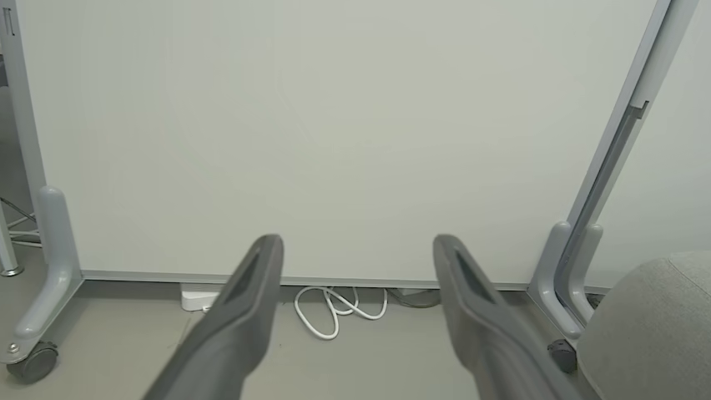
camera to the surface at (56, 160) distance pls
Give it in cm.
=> I'd estimate 66.0 cm.
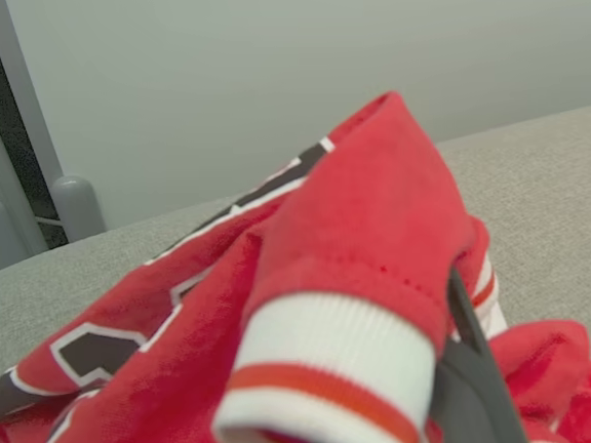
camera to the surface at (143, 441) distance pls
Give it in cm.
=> I'd estimate 11.7 cm.
